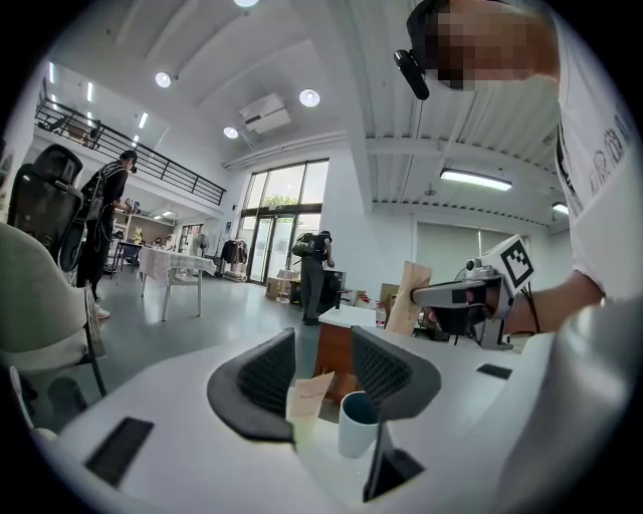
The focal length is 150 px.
farther from camera: the spot at pixel column 342, row 383 or the spot at pixel column 400, row 144?
the spot at pixel column 400, row 144

Which sits closer to the camera, the spot at pixel column 362, row 208 or the spot at pixel column 257, row 278, in this frame?
the spot at pixel column 362, row 208

If I'm looking through this camera, how far away is the spot at pixel column 275, row 200?
4.68 m

Camera distance of the spot at pixel column 225, row 241?
4.76 m

